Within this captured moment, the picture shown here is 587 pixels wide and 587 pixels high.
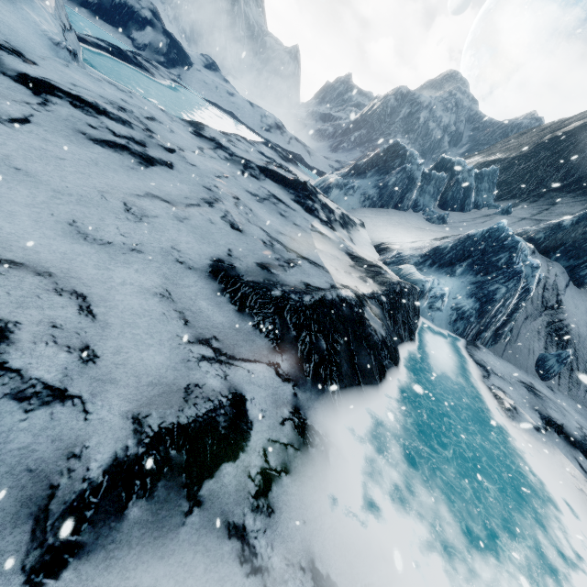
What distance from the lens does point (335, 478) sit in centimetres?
484

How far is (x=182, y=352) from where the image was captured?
4664mm

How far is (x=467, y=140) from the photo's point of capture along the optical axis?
68438mm

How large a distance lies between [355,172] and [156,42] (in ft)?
107

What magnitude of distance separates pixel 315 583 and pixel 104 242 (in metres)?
6.31

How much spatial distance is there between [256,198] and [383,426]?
10.9 metres

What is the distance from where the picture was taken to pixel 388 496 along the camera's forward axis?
17.5 feet

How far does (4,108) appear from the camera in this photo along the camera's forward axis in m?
7.18

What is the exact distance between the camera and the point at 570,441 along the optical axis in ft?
37.3

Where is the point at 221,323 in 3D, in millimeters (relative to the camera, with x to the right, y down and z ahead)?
(-1458, 604, 5945)

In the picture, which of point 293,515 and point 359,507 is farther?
point 359,507

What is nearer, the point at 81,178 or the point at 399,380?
the point at 81,178

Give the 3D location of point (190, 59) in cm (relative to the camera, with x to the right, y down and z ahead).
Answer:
(-1438, -3266, 4091)

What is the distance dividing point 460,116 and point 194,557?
292 feet

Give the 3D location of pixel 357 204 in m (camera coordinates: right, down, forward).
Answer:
(5.64, -7.92, 25.98)

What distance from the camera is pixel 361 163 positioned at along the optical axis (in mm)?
28500

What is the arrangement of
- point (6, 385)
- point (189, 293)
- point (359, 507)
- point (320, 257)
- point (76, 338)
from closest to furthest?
point (6, 385)
point (76, 338)
point (359, 507)
point (189, 293)
point (320, 257)

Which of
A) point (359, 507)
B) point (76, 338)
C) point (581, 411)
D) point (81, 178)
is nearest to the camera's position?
point (76, 338)

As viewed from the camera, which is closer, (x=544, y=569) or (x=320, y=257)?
(x=544, y=569)

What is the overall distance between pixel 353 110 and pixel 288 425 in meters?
92.4

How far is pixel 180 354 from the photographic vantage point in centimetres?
459

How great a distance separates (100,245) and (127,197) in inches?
91.1

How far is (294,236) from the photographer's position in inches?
498
